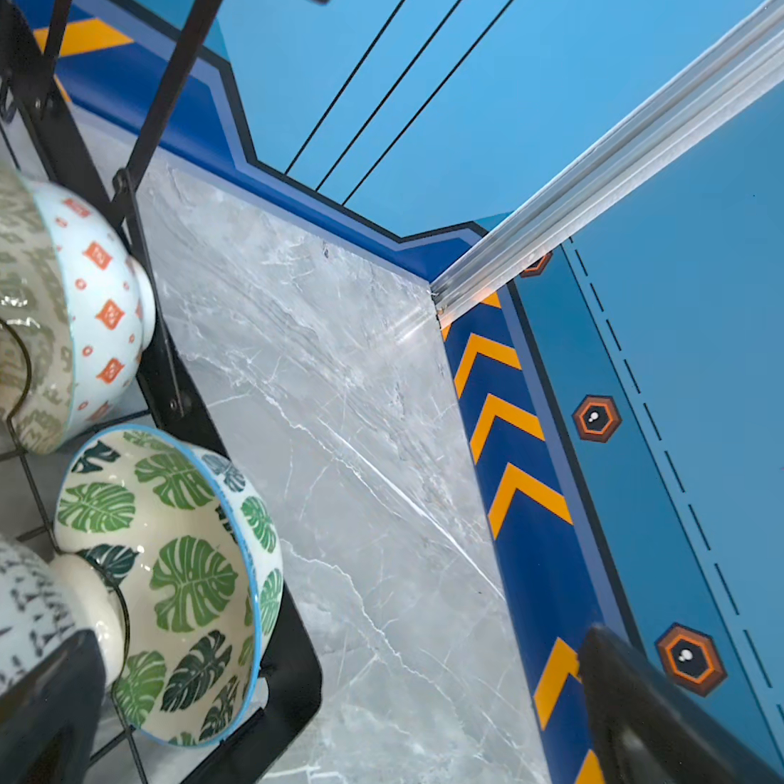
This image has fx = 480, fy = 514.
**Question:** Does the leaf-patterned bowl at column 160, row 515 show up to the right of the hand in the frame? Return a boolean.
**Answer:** False

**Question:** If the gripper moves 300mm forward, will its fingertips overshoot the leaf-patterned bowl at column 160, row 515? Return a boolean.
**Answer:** True

